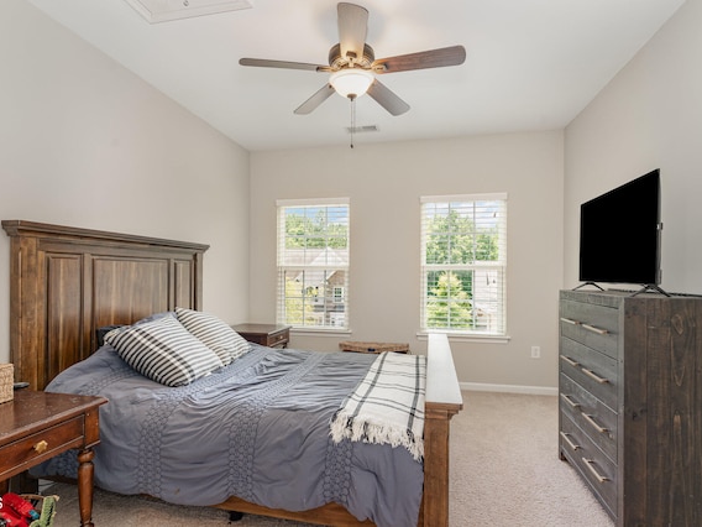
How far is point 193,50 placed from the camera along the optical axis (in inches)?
104

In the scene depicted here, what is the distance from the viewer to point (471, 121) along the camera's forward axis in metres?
3.81

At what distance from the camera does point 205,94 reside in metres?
3.29

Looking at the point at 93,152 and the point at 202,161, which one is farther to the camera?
the point at 202,161

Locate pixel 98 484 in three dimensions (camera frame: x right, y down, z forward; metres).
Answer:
(-1.21, 1.06, 1.87)

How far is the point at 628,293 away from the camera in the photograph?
2.04 m

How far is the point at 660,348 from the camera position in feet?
5.67

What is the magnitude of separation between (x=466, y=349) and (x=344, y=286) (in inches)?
60.9

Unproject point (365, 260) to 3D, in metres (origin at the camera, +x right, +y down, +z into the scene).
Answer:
(0.17, -0.04, 4.49)

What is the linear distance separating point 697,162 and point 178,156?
3.71m

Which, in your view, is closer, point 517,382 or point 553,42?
point 553,42

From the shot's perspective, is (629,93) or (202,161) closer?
(629,93)

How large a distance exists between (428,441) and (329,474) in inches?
17.5

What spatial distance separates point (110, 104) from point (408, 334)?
3430 mm

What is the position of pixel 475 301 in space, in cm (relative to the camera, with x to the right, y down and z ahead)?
(138, 42, 426)

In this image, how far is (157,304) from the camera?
121 inches

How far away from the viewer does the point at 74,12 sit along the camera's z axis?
227 centimetres

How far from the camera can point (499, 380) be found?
4.13 m

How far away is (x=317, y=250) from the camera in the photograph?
469cm

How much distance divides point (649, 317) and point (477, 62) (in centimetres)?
202

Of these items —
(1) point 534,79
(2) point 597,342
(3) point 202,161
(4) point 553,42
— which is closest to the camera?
(2) point 597,342

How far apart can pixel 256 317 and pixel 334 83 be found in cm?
325

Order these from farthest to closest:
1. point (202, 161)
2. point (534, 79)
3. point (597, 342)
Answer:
point (202, 161), point (534, 79), point (597, 342)
